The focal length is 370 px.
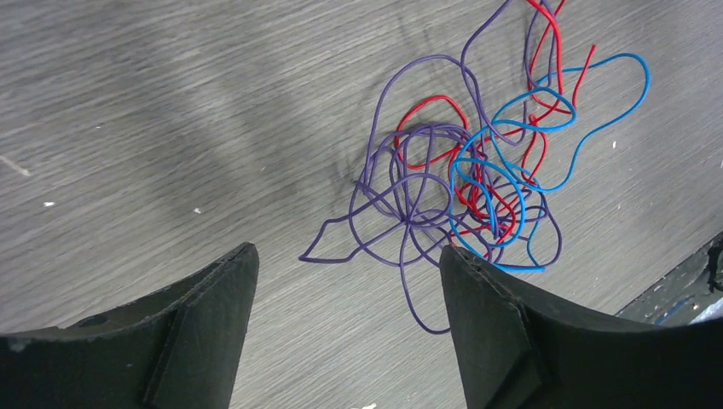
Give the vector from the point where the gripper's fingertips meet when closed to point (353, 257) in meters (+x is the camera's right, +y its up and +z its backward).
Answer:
(-0.002, -0.013, -0.070)

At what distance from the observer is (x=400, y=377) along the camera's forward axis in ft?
0.880

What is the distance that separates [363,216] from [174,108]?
0.110 m

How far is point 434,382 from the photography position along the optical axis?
0.940 ft

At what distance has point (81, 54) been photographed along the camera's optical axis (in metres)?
0.139

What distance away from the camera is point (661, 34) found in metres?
0.275

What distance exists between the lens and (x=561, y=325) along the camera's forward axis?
6.5cm

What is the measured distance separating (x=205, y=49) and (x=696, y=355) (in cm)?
17.6

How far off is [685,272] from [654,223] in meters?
0.115

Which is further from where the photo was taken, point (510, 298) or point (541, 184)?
point (541, 184)

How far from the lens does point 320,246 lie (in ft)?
0.682

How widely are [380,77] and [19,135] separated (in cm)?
15.5

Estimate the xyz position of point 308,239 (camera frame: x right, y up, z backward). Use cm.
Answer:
(-2.9, -1.9, -20.3)

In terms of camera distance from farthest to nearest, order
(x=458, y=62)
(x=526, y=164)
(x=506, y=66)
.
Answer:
(x=526, y=164)
(x=506, y=66)
(x=458, y=62)

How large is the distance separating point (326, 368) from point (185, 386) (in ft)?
0.552

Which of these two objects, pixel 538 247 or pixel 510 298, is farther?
pixel 538 247

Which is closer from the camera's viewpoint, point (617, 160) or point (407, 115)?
point (407, 115)

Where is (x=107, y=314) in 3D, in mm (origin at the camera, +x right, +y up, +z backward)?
(-54, -23, -78)

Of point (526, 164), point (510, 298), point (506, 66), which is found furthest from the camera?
point (526, 164)

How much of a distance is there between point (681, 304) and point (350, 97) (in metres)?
0.480

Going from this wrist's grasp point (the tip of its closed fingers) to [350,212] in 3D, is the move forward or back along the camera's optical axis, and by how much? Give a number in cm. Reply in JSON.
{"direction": "forward", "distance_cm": 4.5}

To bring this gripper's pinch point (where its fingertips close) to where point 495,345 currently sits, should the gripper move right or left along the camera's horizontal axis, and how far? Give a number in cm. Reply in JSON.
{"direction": "right", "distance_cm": 3.7}

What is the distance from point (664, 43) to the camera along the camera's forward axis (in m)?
0.279

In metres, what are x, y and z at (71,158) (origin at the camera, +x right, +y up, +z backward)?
(-0.117, 0.019, -0.147)

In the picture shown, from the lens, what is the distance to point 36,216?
0.148m

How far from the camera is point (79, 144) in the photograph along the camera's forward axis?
0.483 feet

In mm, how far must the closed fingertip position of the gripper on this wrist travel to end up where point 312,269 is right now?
68
